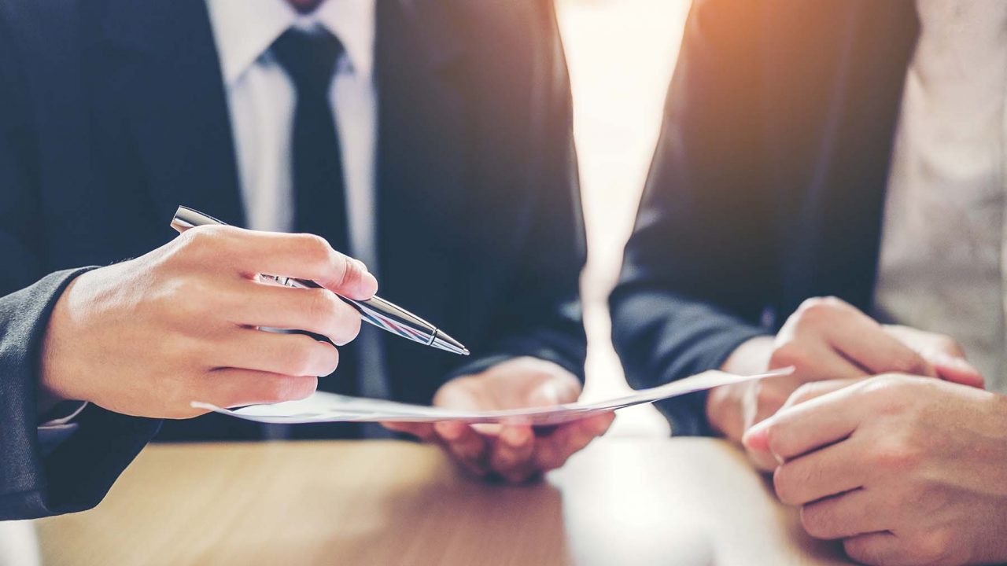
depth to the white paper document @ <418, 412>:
349 millimetres
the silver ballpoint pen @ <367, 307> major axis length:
139 millimetres
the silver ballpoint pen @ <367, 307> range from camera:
354 millimetres
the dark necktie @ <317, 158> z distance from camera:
584 millimetres
